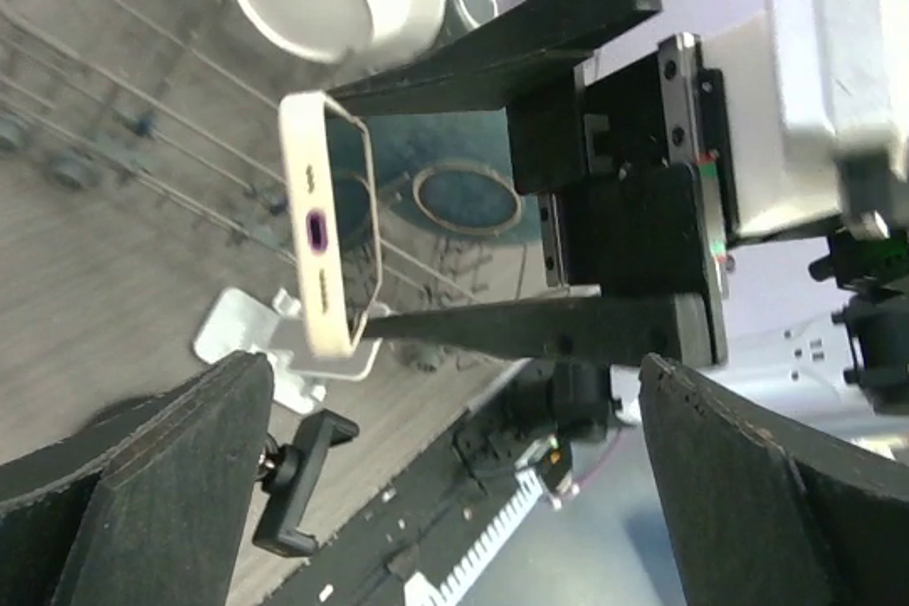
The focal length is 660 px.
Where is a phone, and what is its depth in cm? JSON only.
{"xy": [338, 303], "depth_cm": 17.6}
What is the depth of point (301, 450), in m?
0.343
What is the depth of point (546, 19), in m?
0.198
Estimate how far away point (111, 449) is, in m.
0.087
